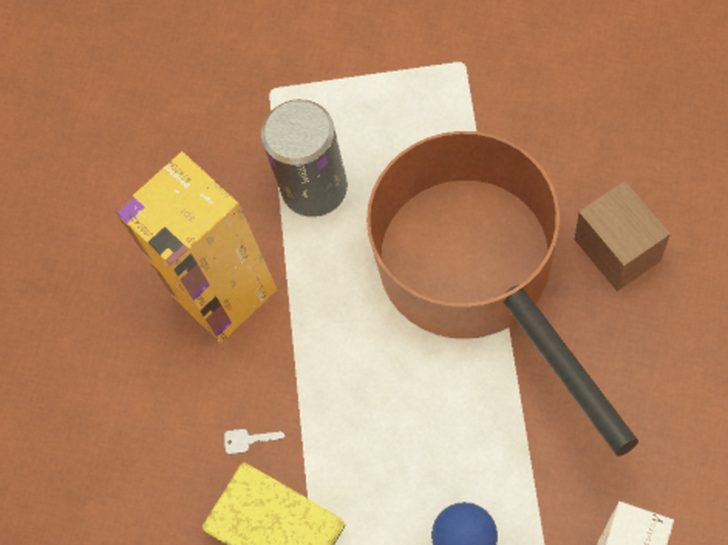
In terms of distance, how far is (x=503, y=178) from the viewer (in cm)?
116.9

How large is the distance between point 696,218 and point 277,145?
405 millimetres

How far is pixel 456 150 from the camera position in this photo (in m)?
1.141

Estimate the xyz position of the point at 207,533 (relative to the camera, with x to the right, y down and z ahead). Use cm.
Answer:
(-13.7, 23.0, 108.1)

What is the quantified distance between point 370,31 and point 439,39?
73 mm

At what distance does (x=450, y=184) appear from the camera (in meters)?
1.195

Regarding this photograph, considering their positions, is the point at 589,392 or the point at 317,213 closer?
the point at 589,392

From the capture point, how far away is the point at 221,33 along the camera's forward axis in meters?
1.291

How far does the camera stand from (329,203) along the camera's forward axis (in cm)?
117.8

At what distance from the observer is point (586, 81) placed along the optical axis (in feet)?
4.039

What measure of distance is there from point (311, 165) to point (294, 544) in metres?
0.332

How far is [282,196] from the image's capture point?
120.1cm

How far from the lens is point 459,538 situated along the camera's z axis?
1.017 m

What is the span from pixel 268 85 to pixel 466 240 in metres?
0.269

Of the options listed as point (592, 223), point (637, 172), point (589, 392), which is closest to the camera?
point (589, 392)

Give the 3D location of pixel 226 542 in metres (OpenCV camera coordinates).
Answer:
(-0.119, 0.235, 1.067)

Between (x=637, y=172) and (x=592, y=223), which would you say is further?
(x=637, y=172)

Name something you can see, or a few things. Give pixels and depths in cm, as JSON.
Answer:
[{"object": "sponge", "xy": [274, 527], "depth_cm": 106.7}, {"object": "can", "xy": [305, 156], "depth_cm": 108.8}, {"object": "box", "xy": [198, 246], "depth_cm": 99.4}, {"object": "ball", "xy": [464, 536], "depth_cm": 101.7}]
